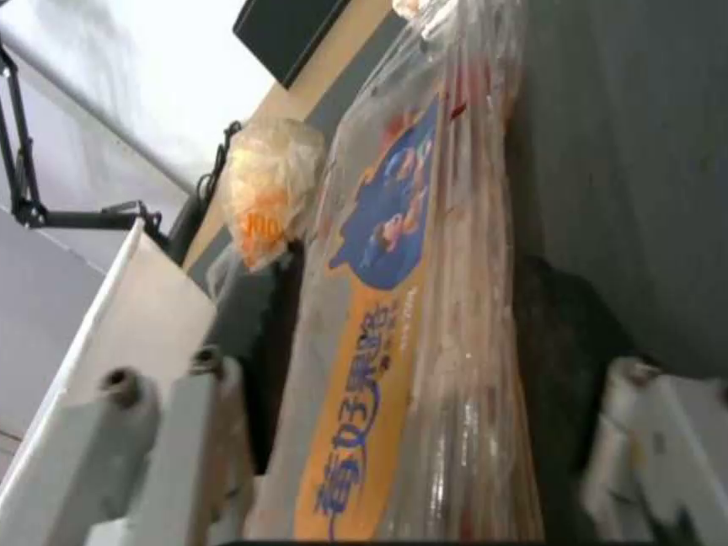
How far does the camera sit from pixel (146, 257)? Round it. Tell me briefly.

The camera sees pixel (146, 257) at a depth of 0.31 m.

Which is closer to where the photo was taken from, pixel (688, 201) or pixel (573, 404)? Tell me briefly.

The nearer to the camera, of pixel (688, 201) and pixel (573, 404), is pixel (573, 404).

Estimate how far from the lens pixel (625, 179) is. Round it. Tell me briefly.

From where the picture was taken, pixel (625, 179) is about 0.13 m away.

